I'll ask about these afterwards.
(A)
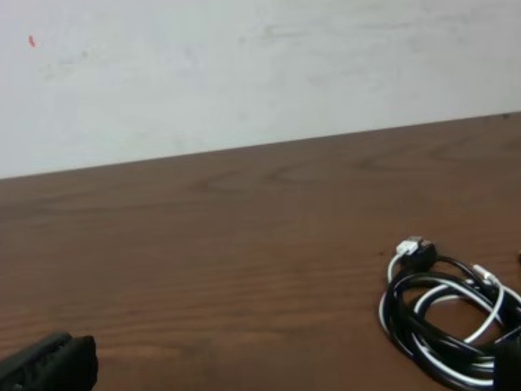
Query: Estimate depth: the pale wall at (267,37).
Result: 56.1 centimeters
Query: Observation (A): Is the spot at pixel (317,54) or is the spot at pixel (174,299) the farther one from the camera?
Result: The spot at pixel (317,54)
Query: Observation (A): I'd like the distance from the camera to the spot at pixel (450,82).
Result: 59.9 centimeters
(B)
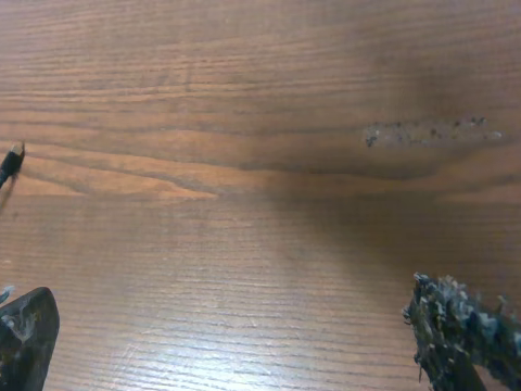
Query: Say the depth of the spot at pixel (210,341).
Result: 22.0 centimeters
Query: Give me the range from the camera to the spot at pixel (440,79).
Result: 24.6 centimeters
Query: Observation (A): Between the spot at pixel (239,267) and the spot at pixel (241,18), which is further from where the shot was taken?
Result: The spot at pixel (241,18)
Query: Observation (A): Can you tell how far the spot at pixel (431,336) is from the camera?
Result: 27.8 centimeters
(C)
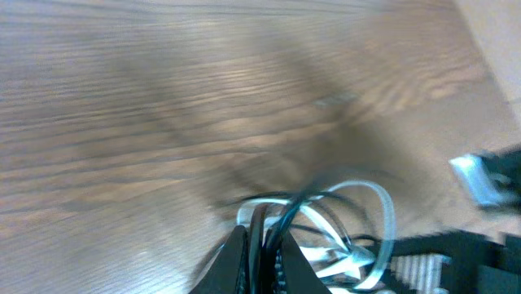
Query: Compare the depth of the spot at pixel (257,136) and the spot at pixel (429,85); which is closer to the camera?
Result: The spot at pixel (257,136)
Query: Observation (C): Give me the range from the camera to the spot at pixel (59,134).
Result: 24.4 centimeters
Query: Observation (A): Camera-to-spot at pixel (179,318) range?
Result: 34.8 centimeters
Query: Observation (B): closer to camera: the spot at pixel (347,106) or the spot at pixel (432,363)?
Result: The spot at pixel (432,363)
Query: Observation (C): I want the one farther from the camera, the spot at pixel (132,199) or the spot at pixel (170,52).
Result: The spot at pixel (170,52)
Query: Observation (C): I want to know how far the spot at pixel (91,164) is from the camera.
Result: 24.8 centimeters
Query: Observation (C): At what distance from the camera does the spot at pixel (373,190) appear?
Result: 37.8 centimeters
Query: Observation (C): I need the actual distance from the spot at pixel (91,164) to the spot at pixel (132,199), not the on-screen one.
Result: 5.0 centimeters
